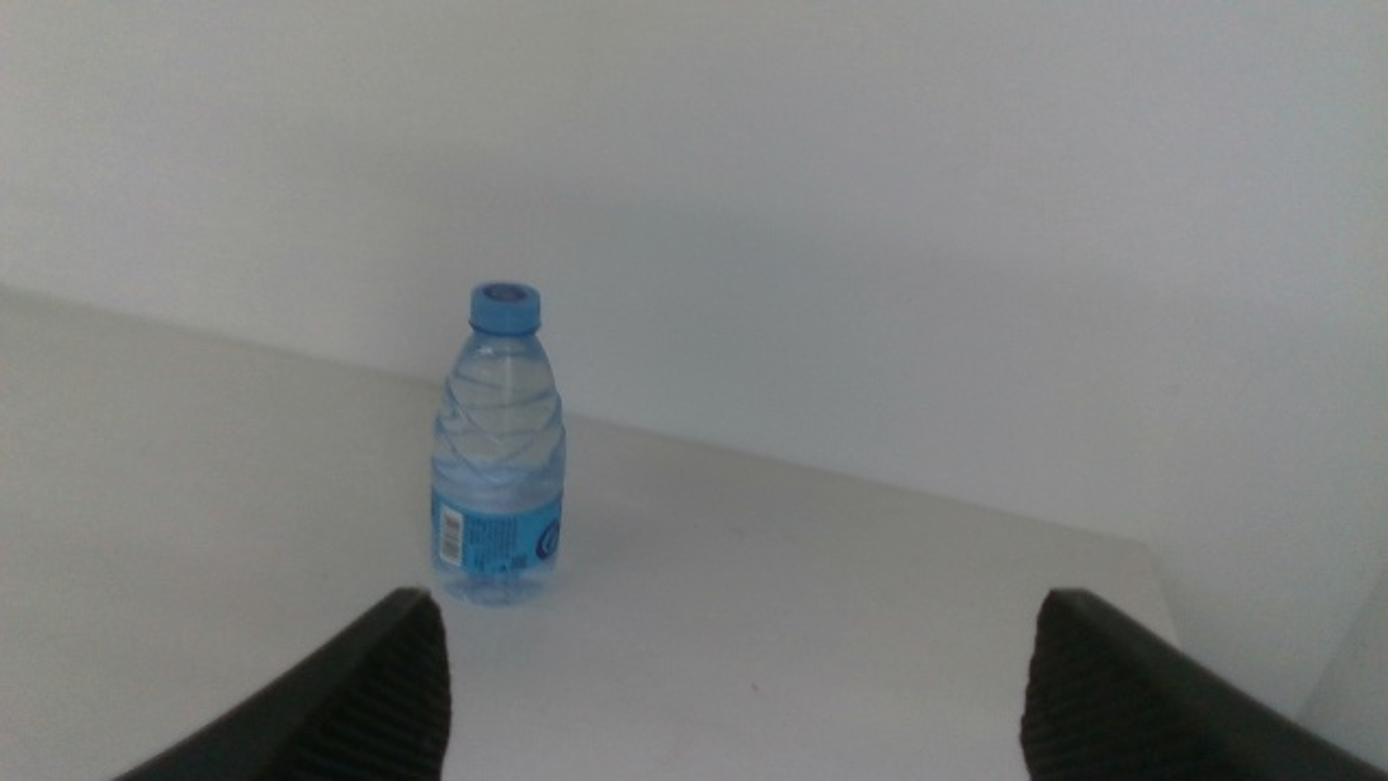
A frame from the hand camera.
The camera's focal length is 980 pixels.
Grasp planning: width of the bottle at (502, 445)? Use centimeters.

About 6.1 cm.

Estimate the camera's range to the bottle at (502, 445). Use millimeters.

About 453 mm.

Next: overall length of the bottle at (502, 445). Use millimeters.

About 144 mm.

